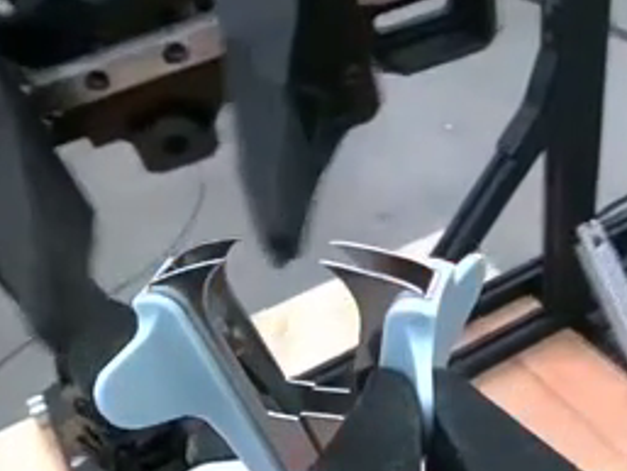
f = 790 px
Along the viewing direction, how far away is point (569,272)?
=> Approximately 2.1 feet.
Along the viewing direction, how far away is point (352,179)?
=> Approximately 8.3 feet.
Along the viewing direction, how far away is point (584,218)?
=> Approximately 2.0 feet.
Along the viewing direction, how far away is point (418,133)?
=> Approximately 8.9 feet.
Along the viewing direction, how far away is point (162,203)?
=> Approximately 8.4 feet.
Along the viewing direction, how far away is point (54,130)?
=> Approximately 0.7 feet.
